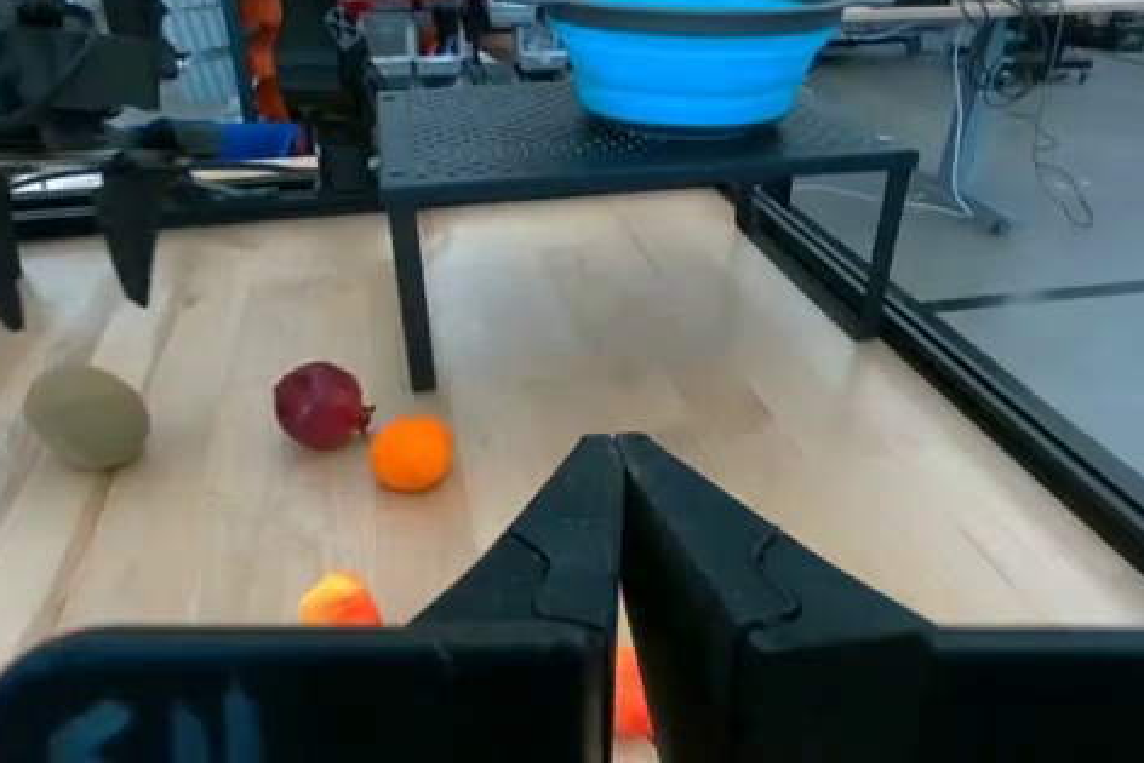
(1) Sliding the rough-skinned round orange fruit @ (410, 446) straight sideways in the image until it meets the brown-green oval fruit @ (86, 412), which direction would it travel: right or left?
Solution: left
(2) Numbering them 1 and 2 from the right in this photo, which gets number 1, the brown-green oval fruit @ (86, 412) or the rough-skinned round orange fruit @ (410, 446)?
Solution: the rough-skinned round orange fruit
